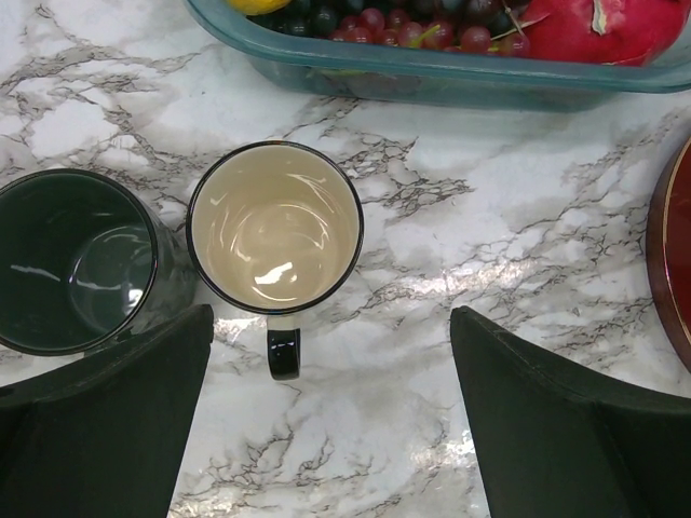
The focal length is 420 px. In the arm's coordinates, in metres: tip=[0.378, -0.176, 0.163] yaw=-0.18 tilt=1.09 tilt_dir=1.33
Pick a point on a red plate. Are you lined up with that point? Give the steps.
Red plate: pixel (667, 240)
Where the gripper would land if lowered straight down: (316, 336)
Gap right in the image ≈ 0.246 m
Gap up in the image ≈ 0.065 m
Image right, in the arm's axes = (cos(yaw), sin(yaw)) = (cos(-0.18), sin(-0.18)) = (0.984, -0.179)
Image up, in the arm's axes = (-sin(yaw), cos(yaw)) = (0.179, 0.984)
Move = gap right × image right + gap up × image up = 0.246 × (0.984, -0.179) + 0.065 × (0.179, 0.984) = (0.254, 0.020) m
New position = tip + move = (0.378, -0.176) + (0.254, 0.020) = (0.632, -0.156) m
Length of the move = √(0.254² + 0.020²) = 0.255 m
Lined up (within 0.02 m)? 0.255 ≥ 0.02, so no
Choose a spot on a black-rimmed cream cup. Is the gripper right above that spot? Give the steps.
Black-rimmed cream cup: pixel (276, 221)
Where the gripper would land if lowered straight down: (316, 336)
Gap right in the image ≈ -0.028 m
Gap up in the image ≈ 0.078 m
Image right, in the arm's axes = (cos(yaw), sin(yaw)) = (cos(-0.18), sin(-0.18)) = (0.984, -0.179)
Image up, in the arm's axes = (-sin(yaw), cos(yaw)) = (0.179, 0.984)
Move = gap right × image right + gap up × image up = -0.028 × (0.984, -0.179) + 0.078 × (0.179, 0.984) = (-0.014, 0.082) m
New position = tip + move = (0.378, -0.176) + (-0.014, 0.082) = (0.364, -0.094) m
Length of the move = √((-0.014)² + 0.082²) = 0.083 m
Lined up (within 0.02 m)? 0.083 ≥ 0.02, so no
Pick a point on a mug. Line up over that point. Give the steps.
Mug: pixel (94, 272)
Where the gripper would land if lowered straight down: (316, 336)
Gap right in the image ≈ -0.146 m
Gap up in the image ≈ 0.041 m
Image right, in the arm's axes = (cos(yaw), sin(yaw)) = (cos(-0.18), sin(-0.18)) = (0.984, -0.179)
Image up, in the arm's axes = (-sin(yaw), cos(yaw)) = (0.179, 0.984)
Move = gap right × image right + gap up × image up = -0.146 × (0.984, -0.179) + 0.041 × (0.179, 0.984) = (-0.136, 0.066) m
New position = tip + move = (0.378, -0.176) + (-0.136, 0.066) = (0.242, -0.110) m
Length of the move = √((-0.136)² + 0.066²) = 0.151 m
Lined up to begin with (within 0.02 m)? 0.151 ≥ 0.02, so no
